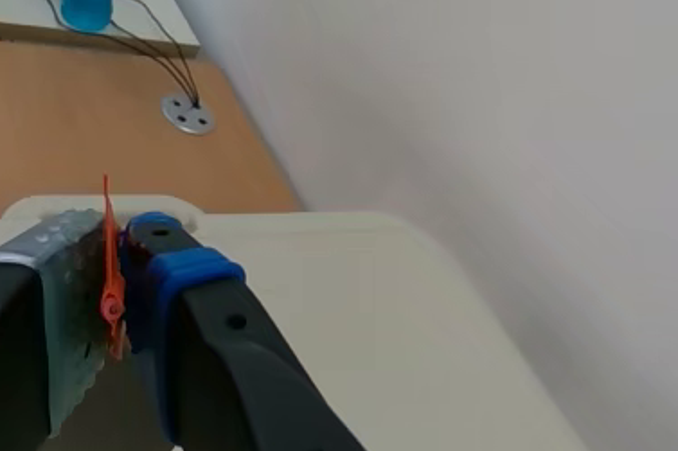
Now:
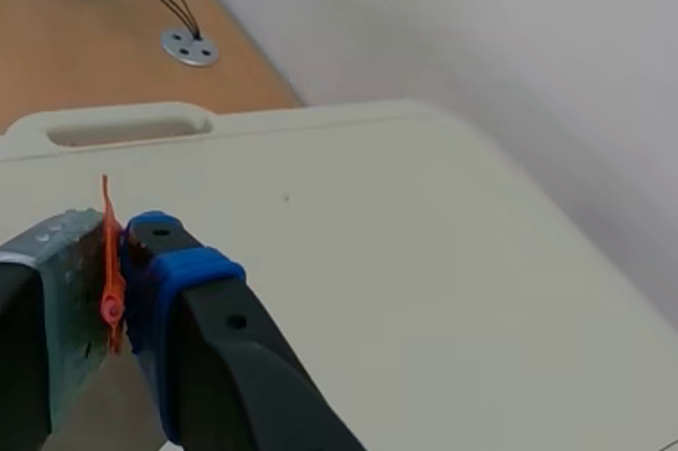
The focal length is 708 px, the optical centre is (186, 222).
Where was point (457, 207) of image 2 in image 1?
[416, 325]
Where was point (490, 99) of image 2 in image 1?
[463, 210]
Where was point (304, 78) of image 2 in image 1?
[293, 158]
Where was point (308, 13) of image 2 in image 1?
[304, 98]
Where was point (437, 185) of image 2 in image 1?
[400, 302]
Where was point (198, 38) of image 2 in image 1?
[197, 106]
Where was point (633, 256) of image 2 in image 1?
[578, 378]
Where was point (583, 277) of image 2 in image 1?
[524, 406]
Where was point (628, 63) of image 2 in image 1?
[591, 200]
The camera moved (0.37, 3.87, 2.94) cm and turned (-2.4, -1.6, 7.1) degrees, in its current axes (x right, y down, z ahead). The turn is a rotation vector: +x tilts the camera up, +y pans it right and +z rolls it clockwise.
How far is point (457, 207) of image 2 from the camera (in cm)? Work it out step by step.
Same point in image 1: (416, 325)
Lens distortion: small
With the camera's turn undone = (416, 325) rotated by (2.4, 1.6, -7.1) degrees = (446, 265)
Disparity in y = 265 - 207 = 58 px
Pixels from centre = 265 - 222 = 43 px
Depth = (focal length * move down - pixels from centre * move ahead) / disparity = (708 * 3.87 - 43 * 2.94) / 58 = (2739.96 - 126.42) / 58 = 2613.54 / 58 = 45.1 cm
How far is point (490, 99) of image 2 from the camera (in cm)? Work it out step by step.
Same point in image 1: (463, 210)
Lens distortion: small
With the camera's turn undone = (463, 210) rotated by (2.4, 1.6, -7.1) degrees = (481, 144)
Disparity in y = 144 - 99 = 45 px
Pixels from centre = 144 - 222 = -78 px
Depth = (focal length * move down - pixels from centre * move ahead) / disparity = (708 * 3.87 - (-78) * 2.94) / 45 = (2739.96 - (-229.32)) / 45 = 2969.28 / 45 = 66.0 cm
